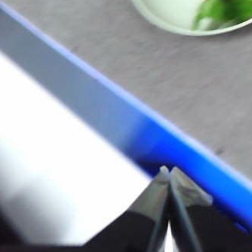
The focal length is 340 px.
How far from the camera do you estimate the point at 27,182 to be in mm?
390

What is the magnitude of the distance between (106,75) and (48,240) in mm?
183

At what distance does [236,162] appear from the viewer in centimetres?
31.1

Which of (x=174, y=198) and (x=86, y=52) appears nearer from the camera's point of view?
(x=174, y=198)

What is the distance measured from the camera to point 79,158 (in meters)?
0.374

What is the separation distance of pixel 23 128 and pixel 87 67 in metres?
0.101

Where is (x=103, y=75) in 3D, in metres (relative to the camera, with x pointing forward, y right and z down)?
(0.395, -0.025, -0.058)

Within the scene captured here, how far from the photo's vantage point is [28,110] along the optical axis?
41.8 cm

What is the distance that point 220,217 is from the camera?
0.093 metres

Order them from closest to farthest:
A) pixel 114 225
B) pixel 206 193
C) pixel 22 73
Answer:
pixel 114 225
pixel 206 193
pixel 22 73

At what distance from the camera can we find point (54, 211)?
369mm

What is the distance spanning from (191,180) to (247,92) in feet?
0.335

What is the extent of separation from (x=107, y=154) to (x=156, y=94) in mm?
81

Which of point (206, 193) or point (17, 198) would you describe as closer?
point (206, 193)

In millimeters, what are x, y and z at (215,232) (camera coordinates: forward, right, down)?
(85, 22, 27)

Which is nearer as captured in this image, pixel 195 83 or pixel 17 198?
pixel 195 83

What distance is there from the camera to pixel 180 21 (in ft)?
1.203

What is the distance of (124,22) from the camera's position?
402mm

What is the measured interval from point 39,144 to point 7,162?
0.139 ft

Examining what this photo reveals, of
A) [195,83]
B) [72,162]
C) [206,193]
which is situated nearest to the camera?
[206,193]

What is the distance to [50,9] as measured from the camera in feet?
1.475

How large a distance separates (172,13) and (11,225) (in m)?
0.284

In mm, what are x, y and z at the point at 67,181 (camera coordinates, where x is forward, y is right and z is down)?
(372, -61, 58)
